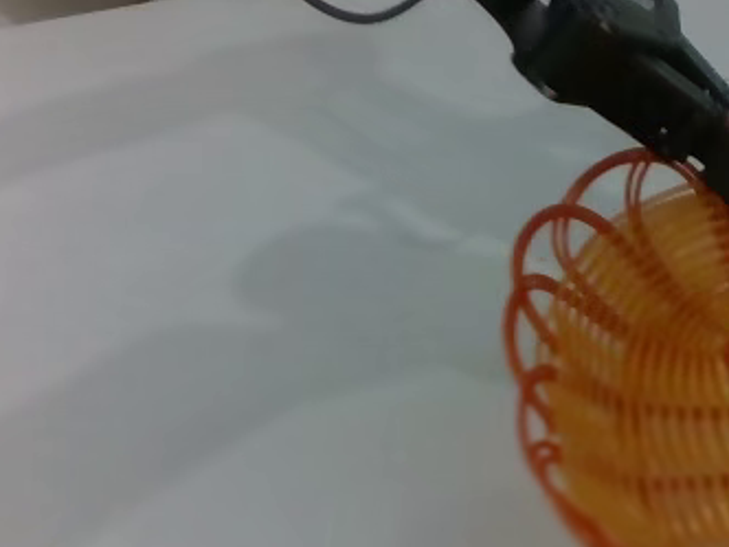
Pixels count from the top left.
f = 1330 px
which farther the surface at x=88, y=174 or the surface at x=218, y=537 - the surface at x=88, y=174
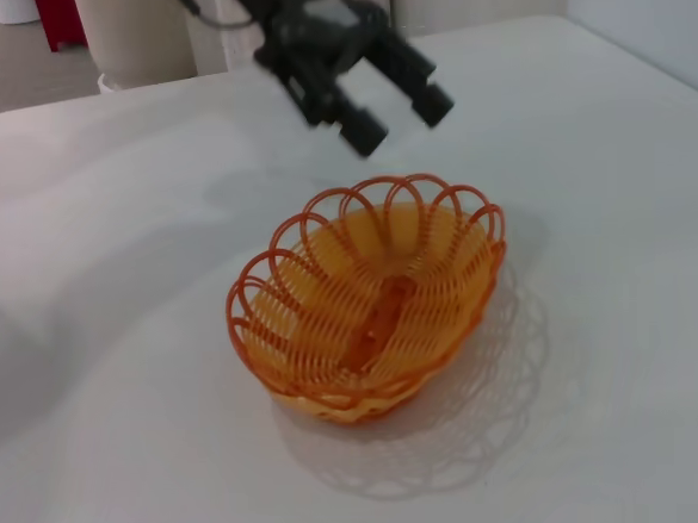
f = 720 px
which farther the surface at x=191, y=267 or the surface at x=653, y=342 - the surface at x=191, y=267
